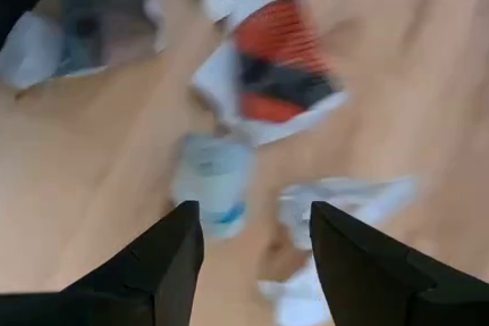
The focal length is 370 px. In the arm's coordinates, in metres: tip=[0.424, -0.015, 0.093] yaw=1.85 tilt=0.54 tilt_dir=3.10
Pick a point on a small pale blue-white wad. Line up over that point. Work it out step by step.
Small pale blue-white wad: pixel (212, 178)
Where the gripper would land: (223, 218)
Offset right in the image ≈ -0.005 m
Offset up in the image ≈ 0.017 m
Image right, in the arm's axes = (cos(yaw), sin(yaw)) = (cos(1.85), sin(1.85)) = (-0.276, 0.961)
Image up, in the arm's axes = (-sin(yaw), cos(yaw)) = (-0.961, -0.276)
Move = offset right × image right + offset up × image up = -0.005 × (-0.276, 0.961) + 0.017 × (-0.961, -0.276) = (-0.015, -0.009) m
Goal = tip + move = (0.424, -0.015) + (-0.015, -0.009) = (0.409, -0.024) m
Length of the move = √((-0.015)² + (-0.009)²) = 0.017 m
Lined up to begin with (within 0.02 m)? 0.017 < 0.02, so yes
